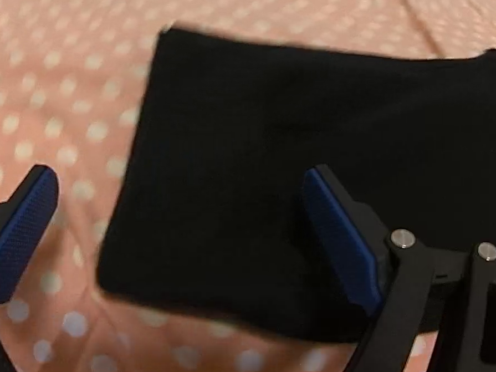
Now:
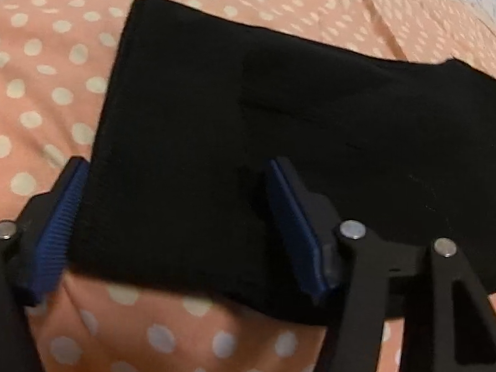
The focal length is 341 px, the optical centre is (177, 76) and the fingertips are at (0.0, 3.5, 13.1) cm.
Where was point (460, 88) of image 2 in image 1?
out of view
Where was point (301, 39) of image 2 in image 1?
[331, 51]
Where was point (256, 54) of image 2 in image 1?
[285, 73]
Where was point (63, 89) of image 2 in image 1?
[97, 124]
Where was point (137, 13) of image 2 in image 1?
[162, 43]
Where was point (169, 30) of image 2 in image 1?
[194, 58]
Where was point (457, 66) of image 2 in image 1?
out of view
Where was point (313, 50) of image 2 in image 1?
[345, 61]
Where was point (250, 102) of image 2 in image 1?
[280, 123]
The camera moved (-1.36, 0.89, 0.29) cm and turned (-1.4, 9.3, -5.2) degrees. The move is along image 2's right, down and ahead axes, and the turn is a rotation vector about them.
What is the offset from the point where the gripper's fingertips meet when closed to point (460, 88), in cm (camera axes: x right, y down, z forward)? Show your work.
In image 1: out of view, so can't triangulate
Estimated depth ≈ 17.8 cm
Right of the camera ≈ 20.0 cm
Down from the camera ≈ 0.8 cm
Offset = (right, down, depth) − fingertips = (20.0, 0.8, 17.8) − (0.0, 3.5, 13.1) = (20.0, -2.7, 4.7) cm
Would closing now pinch that exact spot? no
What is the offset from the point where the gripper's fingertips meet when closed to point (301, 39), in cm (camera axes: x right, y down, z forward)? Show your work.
In image 1: (331, 51)
Lens distortion: too large to triangulate
Estimated depth ≈ 17.1 cm
Right of the camera ≈ 6.5 cm
Down from the camera ≈ -2.0 cm
Offset = (right, down, depth) − fingertips = (6.5, -2.0, 17.1) − (0.0, 3.5, 13.1) = (6.5, -5.5, 4.0) cm
Would closing now pinch that exact spot? no
